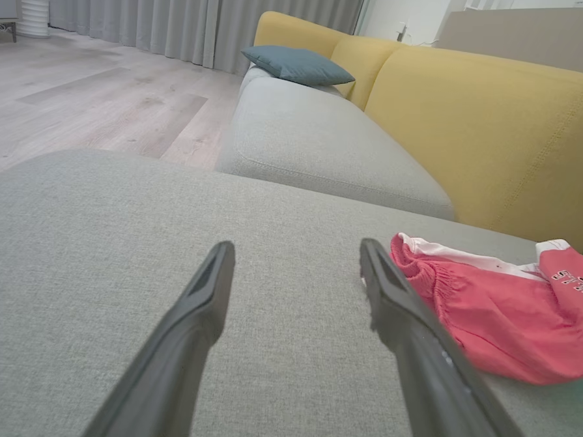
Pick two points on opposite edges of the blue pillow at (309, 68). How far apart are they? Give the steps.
Actual size: about 65.3 cm
Edge pixels: (242, 50), (354, 80)
Apparent size = sqrt((354 - 242)^2 + (80 - 50)^2) = 116 px
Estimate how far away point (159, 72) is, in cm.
258.2
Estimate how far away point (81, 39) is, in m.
3.011
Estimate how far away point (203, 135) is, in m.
1.620
